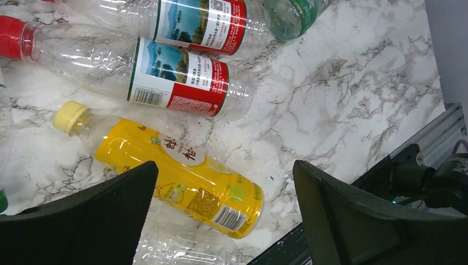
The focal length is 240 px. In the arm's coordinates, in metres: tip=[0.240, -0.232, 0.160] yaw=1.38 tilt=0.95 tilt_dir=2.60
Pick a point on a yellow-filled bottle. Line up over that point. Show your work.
Yellow-filled bottle: at (210, 192)
Going straight down, the gripper lands at: (185, 154)
Error right in the picture ≈ 0.023 m
Error up in the picture ≈ -0.038 m
Picture right, in the arm's axes = (cos(yaw), sin(yaw)) = (cos(1.38), sin(1.38)) = (0.190, 0.982)
Picture up, in the arm's axes = (-sin(yaw), cos(yaw)) = (-0.982, 0.190)
Move = error right * picture right + error up * picture up = 0.023 * (0.190, 0.982) + (-0.038) * (-0.982, 0.190) = (0.042, 0.015) m
Target = tip + move = (0.240, -0.232) + (0.042, 0.015) = (0.282, -0.217) m
Length of the move = sqrt(0.042^2 + 0.015^2) = 0.045 m
Already lined up (within 0.02 m)? 0.045 >= 0.02, so no
